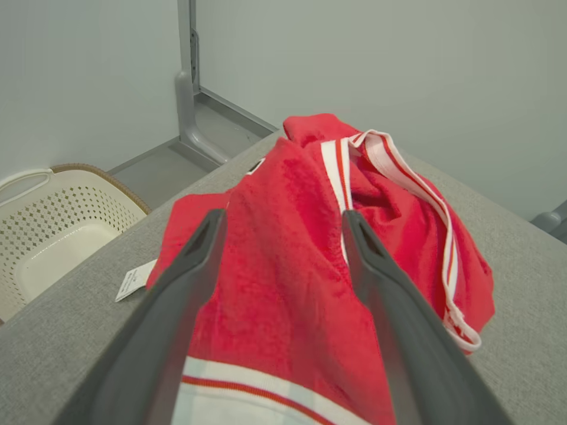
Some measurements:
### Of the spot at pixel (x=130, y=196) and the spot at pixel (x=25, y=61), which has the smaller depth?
The spot at pixel (x=25, y=61)

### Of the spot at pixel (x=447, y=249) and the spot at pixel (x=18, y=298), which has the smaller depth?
The spot at pixel (x=447, y=249)

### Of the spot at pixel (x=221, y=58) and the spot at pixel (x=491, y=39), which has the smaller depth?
The spot at pixel (x=491, y=39)

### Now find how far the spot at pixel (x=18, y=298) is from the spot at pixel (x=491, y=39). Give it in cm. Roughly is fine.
Approximately 92 cm

